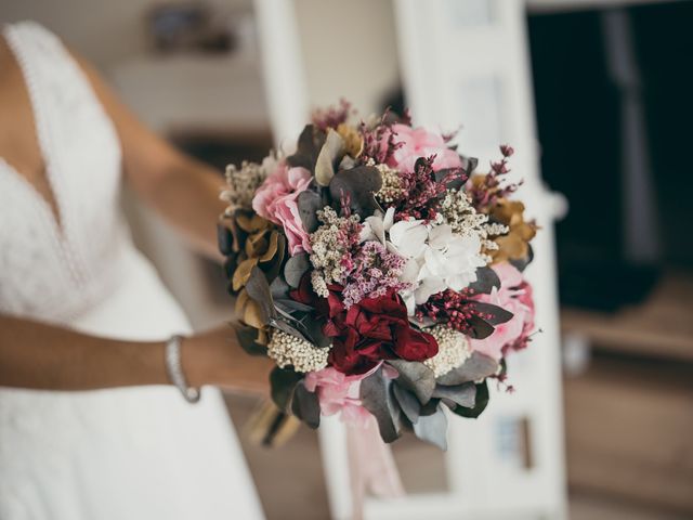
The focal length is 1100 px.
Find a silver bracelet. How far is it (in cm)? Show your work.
Pixel: (179, 369)
Edges: (169, 339), (190, 402)
Apparent size = √((190 - 169)² + (402 - 339)²) = 66 px
Physical size ≈ 5.8 cm
Distance from the camera = focal length · physical size / apparent size = 1100 · 5.8 / 66 = 96.7 cm
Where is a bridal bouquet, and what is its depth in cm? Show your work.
Pixel: (378, 272)
Edges: (290, 155), (479, 412)
Apparent size = √((479 - 290)² + (412 - 155)²) = 319 px
Physical size ≈ 24.8 cm
Distance from the camera = focal length · physical size / apparent size = 1100 · 24.8 / 319 = 85.5 cm
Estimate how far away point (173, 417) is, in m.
1.195
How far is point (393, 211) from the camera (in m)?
0.833
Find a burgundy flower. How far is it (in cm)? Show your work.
Pixel: (366, 329)
Edges: (291, 296), (434, 354)
Apparent size = √((434 - 291)² + (354 - 296)²) = 154 px
Physical size ≈ 11.7 cm
Distance from the camera = focal length · physical size / apparent size = 1100 · 11.7 / 154 = 83.6 cm
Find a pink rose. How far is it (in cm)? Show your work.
Pixel: (512, 303)
Edges: (499, 359), (515, 269)
Apparent size = √((515 - 499)² + (359 - 269)²) = 91 px
Physical size ≈ 7.4 cm
Distance from the camera = focal length · physical size / apparent size = 1100 · 7.4 / 91 = 89.5 cm
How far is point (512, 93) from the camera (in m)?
1.426
